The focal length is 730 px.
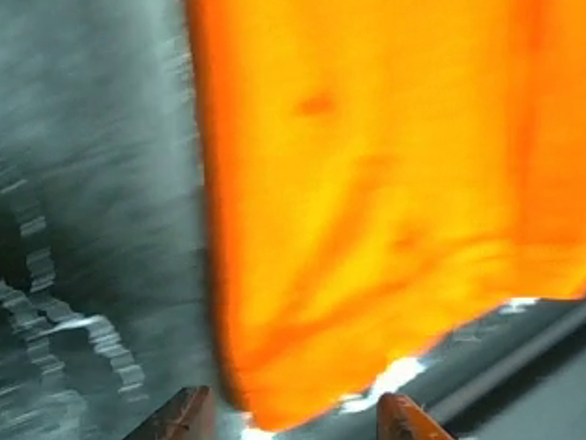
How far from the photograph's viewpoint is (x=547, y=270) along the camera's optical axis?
23.6cm

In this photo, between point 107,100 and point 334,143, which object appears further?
point 334,143

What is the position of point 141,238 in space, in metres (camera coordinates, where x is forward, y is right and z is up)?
(0.154, -0.032, -0.004)

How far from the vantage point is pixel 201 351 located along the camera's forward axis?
0.172 meters

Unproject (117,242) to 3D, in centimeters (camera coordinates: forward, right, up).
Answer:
(15.0, -3.6, -0.5)

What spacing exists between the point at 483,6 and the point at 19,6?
0.377ft

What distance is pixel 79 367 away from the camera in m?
0.152

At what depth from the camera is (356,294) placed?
19.0cm

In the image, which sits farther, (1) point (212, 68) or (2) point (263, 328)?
(2) point (263, 328)

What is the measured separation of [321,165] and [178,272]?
4.1 cm

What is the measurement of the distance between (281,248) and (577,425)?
219 millimetres

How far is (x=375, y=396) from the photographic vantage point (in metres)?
0.223

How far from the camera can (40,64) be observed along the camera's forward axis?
5.19 inches

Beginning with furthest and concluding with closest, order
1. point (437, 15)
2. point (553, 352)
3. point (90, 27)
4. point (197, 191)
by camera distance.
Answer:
point (553, 352) > point (437, 15) > point (197, 191) > point (90, 27)

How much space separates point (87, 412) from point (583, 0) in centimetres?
17.3

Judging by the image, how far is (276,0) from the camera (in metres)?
0.154

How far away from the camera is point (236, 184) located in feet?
0.523

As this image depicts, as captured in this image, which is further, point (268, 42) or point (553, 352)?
point (553, 352)

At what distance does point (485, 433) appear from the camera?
0.891ft

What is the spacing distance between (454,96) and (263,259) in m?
0.069

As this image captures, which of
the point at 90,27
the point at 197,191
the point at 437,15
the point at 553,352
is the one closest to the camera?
the point at 90,27

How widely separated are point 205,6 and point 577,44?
12.1 cm

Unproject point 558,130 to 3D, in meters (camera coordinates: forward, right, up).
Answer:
(0.220, 0.079, 0.026)
